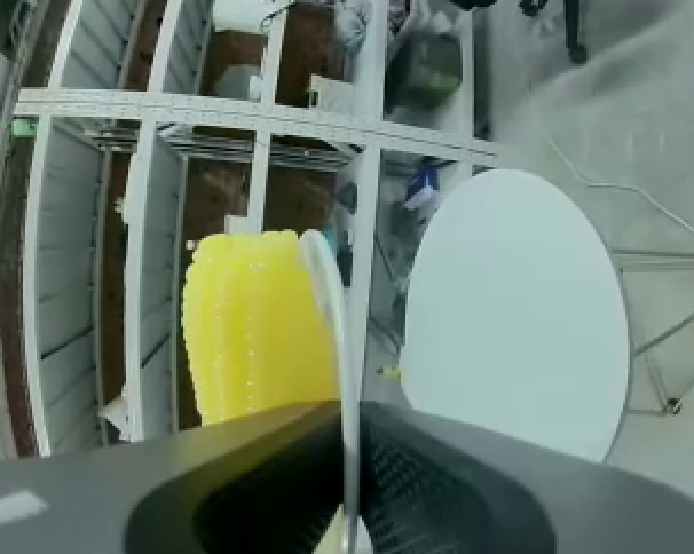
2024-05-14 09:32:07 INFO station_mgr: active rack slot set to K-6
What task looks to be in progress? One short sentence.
The gripper seems to be holding or moving a yellow, bumpy-edged object by a thin pale strip.
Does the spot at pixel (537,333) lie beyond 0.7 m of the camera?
No
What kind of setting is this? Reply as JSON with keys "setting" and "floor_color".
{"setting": "indoor room with metal shelving", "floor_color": "grey"}
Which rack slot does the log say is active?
Slot K-6
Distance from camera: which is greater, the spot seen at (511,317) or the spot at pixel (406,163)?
The spot at pixel (406,163) is the more distant one.
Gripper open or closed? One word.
Closed
